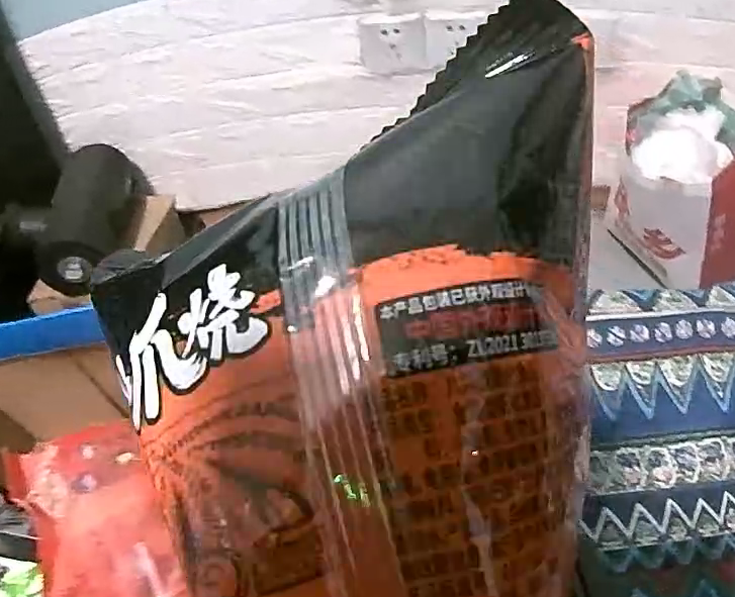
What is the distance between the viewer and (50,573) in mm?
222

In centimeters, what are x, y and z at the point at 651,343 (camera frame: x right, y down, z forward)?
(16.3, 2.3, 33.1)

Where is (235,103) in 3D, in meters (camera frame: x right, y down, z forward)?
(-0.196, -0.287, 0.866)

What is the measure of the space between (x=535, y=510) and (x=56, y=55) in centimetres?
95.8

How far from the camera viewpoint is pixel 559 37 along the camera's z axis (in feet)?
0.279

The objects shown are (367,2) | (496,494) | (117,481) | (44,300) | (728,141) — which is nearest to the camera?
(496,494)

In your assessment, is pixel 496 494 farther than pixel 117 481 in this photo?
No

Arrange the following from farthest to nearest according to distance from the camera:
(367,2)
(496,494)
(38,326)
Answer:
(367,2) → (38,326) → (496,494)

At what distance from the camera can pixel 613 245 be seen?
89.1 centimetres

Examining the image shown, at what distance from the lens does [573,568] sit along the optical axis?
74 mm

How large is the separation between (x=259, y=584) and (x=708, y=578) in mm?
284

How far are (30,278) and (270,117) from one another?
0.425 m

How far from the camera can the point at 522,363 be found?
6.9cm

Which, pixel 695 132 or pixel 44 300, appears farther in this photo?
pixel 44 300

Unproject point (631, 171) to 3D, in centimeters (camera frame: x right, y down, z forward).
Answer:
(30.9, -16.1, 68.7)

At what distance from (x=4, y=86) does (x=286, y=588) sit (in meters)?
0.934

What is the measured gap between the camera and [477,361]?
0.222 feet

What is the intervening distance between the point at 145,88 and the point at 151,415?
891 mm

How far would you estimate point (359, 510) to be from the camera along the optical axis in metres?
0.065

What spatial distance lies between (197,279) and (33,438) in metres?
0.360

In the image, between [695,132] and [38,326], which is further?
[695,132]

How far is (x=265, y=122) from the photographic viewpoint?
0.891 m

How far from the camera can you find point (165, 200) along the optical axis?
3.160ft
